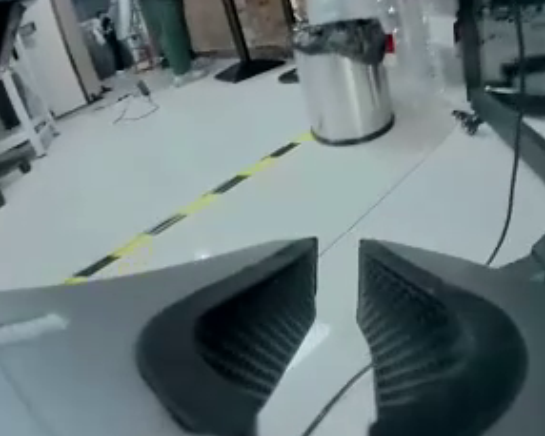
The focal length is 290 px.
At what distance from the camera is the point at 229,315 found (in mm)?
87

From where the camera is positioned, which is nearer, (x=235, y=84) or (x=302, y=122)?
(x=302, y=122)

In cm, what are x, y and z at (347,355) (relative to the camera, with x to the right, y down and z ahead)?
(8.1, 16.7, 35.1)

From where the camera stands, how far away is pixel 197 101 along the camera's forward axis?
146.9cm

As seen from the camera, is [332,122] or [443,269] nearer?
[443,269]

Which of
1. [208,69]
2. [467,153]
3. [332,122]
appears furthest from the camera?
[208,69]

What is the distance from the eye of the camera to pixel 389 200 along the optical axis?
492mm

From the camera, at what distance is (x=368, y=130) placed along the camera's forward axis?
0.635 meters

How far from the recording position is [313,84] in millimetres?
601

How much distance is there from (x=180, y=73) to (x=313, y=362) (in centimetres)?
240.7

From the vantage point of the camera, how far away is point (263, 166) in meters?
0.726

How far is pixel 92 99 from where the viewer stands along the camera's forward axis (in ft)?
9.770

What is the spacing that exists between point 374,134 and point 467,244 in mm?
372

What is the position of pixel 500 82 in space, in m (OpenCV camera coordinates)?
(0.525, -0.276, 0.480)

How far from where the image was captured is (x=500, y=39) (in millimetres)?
410

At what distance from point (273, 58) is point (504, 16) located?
1550mm

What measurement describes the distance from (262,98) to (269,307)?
47.53 inches

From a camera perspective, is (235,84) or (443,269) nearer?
(443,269)

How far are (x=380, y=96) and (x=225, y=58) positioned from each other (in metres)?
2.338

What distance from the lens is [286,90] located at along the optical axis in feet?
3.819

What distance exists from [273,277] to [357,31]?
56.7cm

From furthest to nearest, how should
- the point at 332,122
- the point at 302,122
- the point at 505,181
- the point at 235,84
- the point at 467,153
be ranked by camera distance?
the point at 235,84, the point at 302,122, the point at 332,122, the point at 467,153, the point at 505,181

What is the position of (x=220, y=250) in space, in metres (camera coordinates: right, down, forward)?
(-0.093, 0.059, 0.555)
